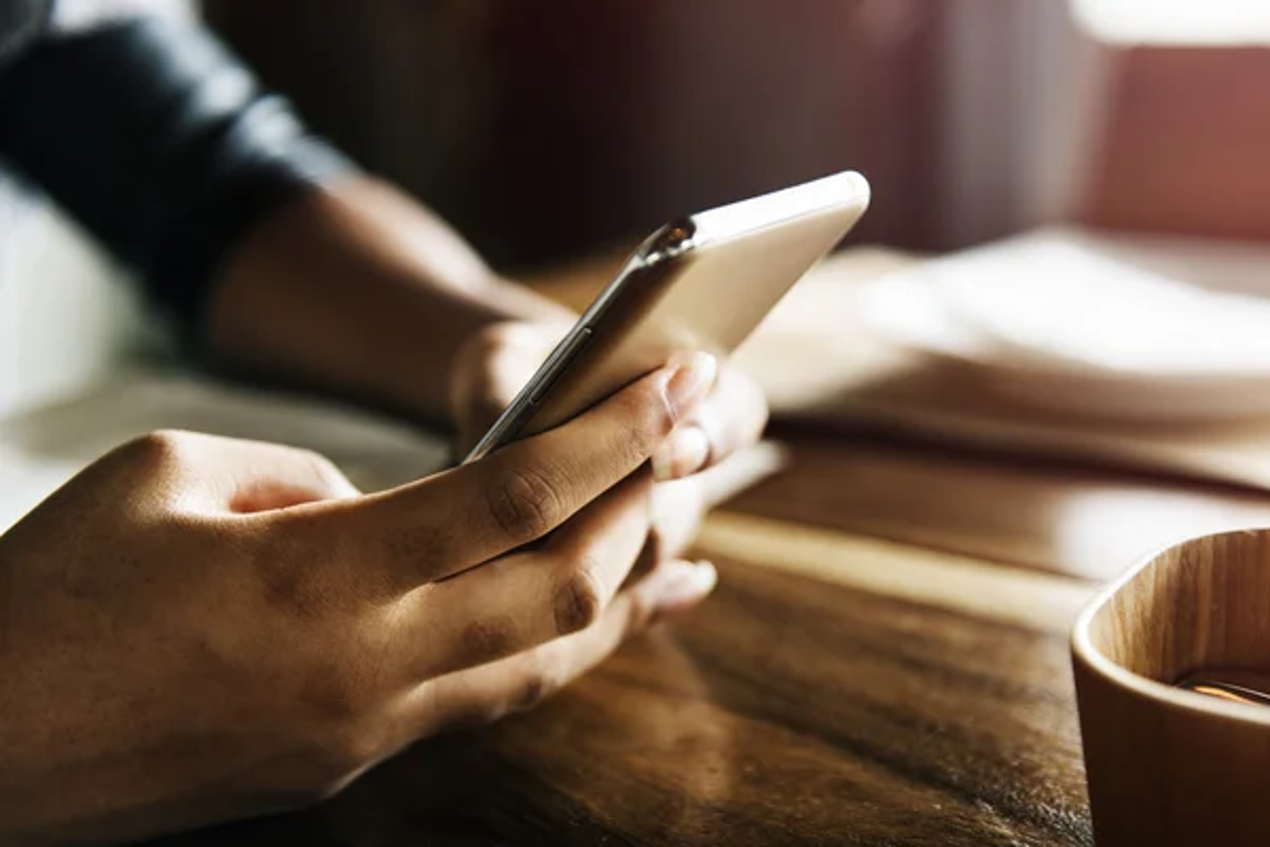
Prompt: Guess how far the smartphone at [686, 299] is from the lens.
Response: 444 mm

